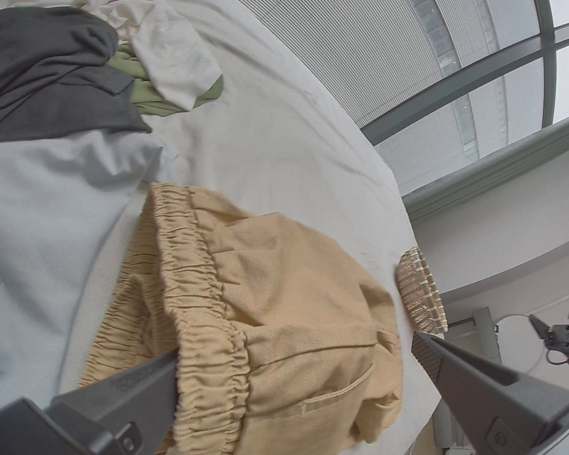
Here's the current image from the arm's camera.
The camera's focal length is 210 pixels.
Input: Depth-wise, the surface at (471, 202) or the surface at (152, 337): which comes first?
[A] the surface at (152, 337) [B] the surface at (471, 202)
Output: [A] the surface at (152, 337)
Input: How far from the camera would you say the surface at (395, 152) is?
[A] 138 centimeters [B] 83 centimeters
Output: [A] 138 centimeters
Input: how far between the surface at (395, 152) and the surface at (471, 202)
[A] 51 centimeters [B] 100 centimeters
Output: [B] 100 centimeters
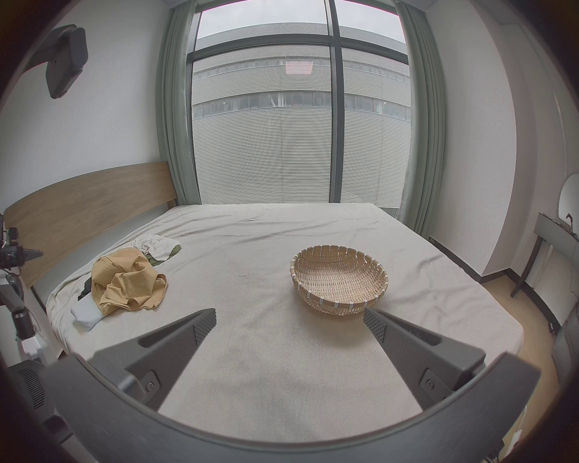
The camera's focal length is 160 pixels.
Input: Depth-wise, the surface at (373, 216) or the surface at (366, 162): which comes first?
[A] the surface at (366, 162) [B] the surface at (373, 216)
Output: [B] the surface at (373, 216)
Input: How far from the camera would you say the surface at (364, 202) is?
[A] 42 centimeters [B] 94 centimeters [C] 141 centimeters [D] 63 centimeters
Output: [C] 141 centimeters
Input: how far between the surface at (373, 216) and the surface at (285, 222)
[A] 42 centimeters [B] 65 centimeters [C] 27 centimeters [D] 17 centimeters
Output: [B] 65 centimeters
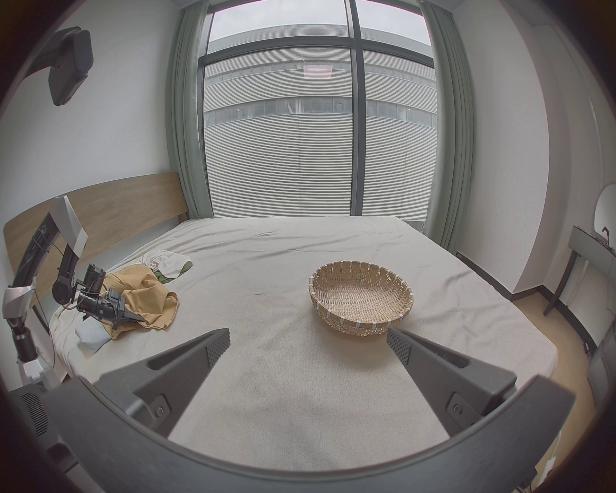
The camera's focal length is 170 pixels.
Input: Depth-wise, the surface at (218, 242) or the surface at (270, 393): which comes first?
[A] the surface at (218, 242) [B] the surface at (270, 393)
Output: [B] the surface at (270, 393)
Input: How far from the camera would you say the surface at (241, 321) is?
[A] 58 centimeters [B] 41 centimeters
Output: [B] 41 centimeters
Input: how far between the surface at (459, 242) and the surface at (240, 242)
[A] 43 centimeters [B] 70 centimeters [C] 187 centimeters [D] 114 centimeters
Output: [C] 187 centimeters
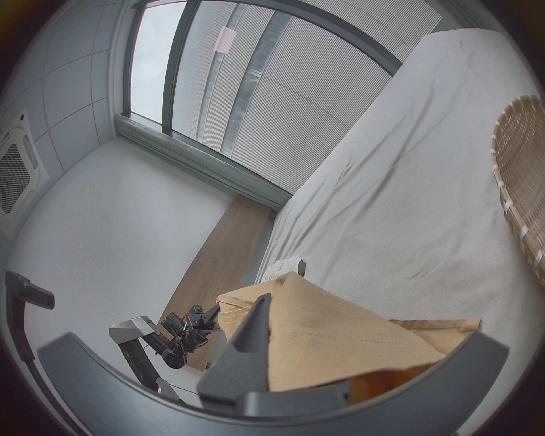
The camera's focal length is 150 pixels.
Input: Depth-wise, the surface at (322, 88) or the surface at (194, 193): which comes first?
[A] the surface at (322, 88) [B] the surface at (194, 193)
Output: [A] the surface at (322, 88)
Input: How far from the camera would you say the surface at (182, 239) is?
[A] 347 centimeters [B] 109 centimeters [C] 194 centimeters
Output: [B] 109 centimeters
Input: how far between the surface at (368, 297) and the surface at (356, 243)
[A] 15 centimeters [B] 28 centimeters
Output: [A] 15 centimeters
